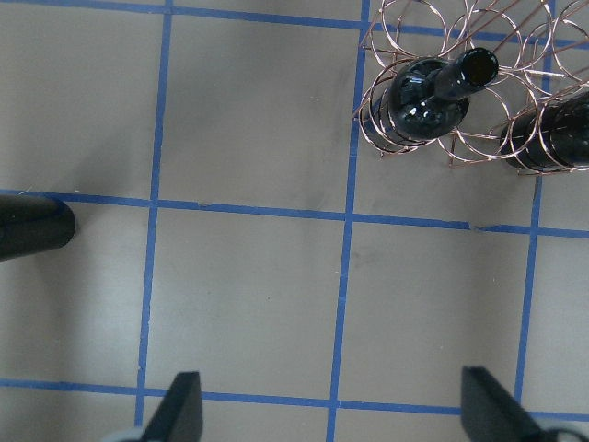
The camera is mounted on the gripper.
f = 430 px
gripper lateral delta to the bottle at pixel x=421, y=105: 0.092 m right.
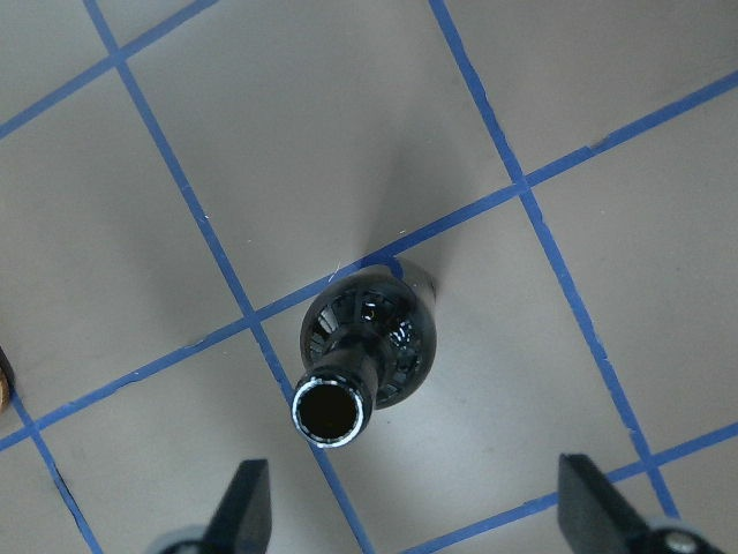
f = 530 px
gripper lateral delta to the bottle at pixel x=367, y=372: 0.014 m left.
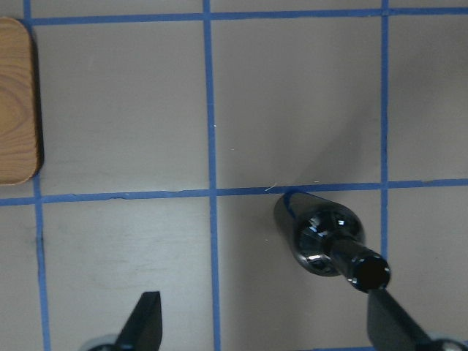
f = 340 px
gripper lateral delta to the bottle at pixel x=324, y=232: 0.068 m right.
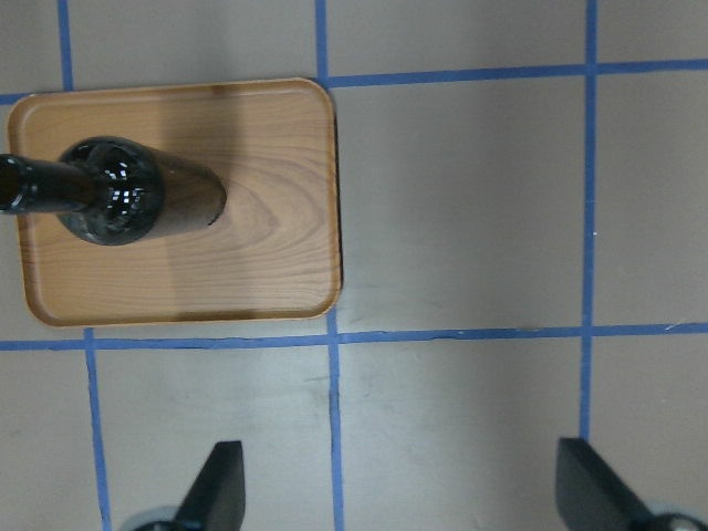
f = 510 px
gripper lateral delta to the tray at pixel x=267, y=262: 0.098 m left.
